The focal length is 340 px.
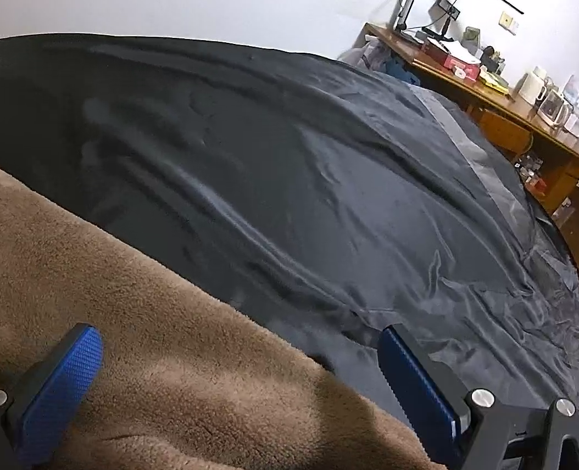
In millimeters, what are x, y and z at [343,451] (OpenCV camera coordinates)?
(20, 71, 95)

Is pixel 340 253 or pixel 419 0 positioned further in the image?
pixel 419 0

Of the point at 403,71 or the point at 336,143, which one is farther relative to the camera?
the point at 403,71

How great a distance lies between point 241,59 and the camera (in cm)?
32.0

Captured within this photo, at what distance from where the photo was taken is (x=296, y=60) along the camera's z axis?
1.189 ft

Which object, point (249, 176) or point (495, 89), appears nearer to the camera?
point (249, 176)

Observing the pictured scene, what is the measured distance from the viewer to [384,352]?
0.111 metres

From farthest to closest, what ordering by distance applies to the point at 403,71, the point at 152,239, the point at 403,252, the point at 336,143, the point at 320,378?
the point at 403,71, the point at 336,143, the point at 403,252, the point at 152,239, the point at 320,378

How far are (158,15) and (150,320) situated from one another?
1.497m

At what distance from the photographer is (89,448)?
0.235 feet

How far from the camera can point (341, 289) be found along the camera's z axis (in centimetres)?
16.4

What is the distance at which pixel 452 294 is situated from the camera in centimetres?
18.6

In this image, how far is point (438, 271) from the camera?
195 mm

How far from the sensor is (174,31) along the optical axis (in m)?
1.219

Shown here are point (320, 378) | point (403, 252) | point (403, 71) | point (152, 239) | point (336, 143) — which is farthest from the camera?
point (403, 71)

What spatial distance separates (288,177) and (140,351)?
14.0 cm

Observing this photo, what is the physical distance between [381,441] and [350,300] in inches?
2.93

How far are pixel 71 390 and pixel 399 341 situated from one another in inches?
4.00

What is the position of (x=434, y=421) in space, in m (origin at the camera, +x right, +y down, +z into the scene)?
(0.041, 0.049, 0.075)

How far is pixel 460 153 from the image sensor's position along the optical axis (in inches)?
12.74

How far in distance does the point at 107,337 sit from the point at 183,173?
108 millimetres

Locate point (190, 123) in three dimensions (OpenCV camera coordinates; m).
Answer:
(-0.068, -0.079, 0.222)

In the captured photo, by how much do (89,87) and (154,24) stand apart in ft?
4.229
